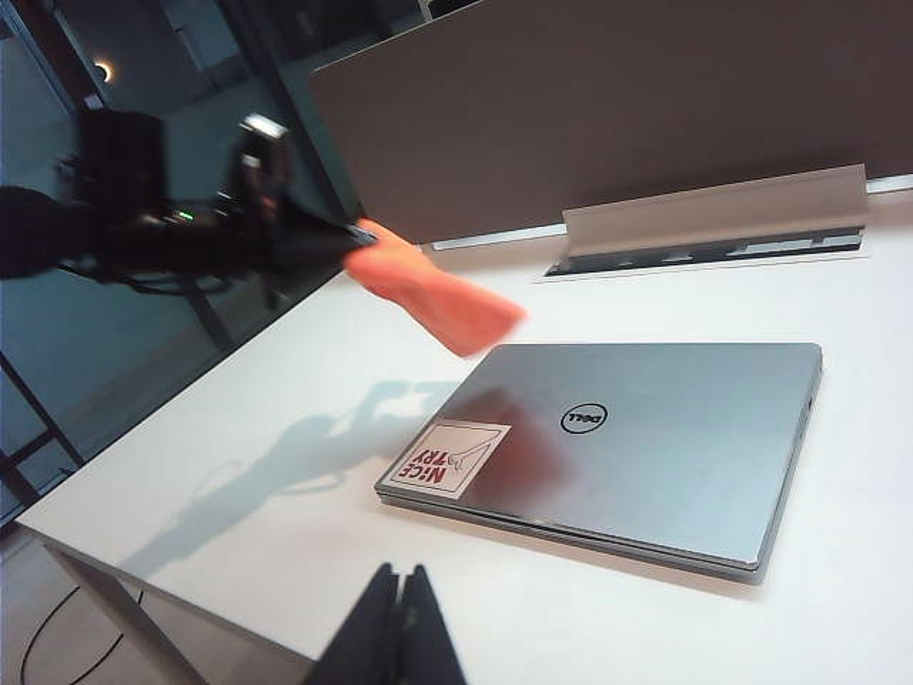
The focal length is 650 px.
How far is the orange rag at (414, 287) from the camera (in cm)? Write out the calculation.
Actual size ≈ 14.3 cm
Endpoints: (353, 251), (500, 337)
Apparent size = sqrt((500 - 353)^2 + (337 - 251)^2) = 170 px
Depth = focal length * actual size / apparent size = 650 * 14.3 / 170 = 54.7 cm
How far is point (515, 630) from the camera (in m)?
0.417
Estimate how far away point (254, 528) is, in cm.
62.7
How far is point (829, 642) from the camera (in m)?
0.339
